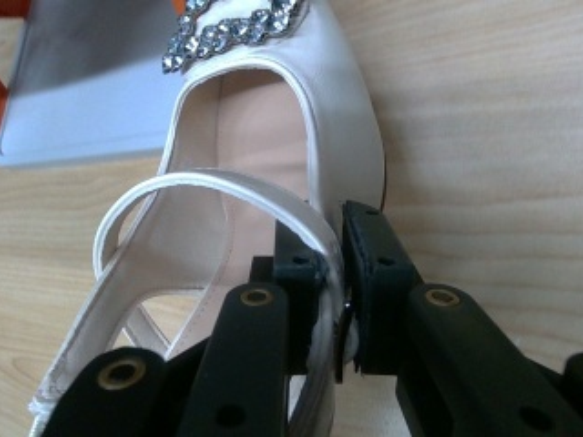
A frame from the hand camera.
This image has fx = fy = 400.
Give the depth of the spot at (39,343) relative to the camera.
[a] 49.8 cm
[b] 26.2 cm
[b] 26.2 cm
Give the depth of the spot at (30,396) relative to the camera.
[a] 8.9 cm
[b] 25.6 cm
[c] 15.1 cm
[b] 25.6 cm
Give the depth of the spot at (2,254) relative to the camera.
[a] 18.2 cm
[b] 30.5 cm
[b] 30.5 cm
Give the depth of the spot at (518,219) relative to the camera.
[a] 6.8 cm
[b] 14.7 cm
[b] 14.7 cm
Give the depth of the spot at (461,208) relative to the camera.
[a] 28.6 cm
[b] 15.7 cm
[b] 15.7 cm
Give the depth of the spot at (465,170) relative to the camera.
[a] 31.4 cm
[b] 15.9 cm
[b] 15.9 cm
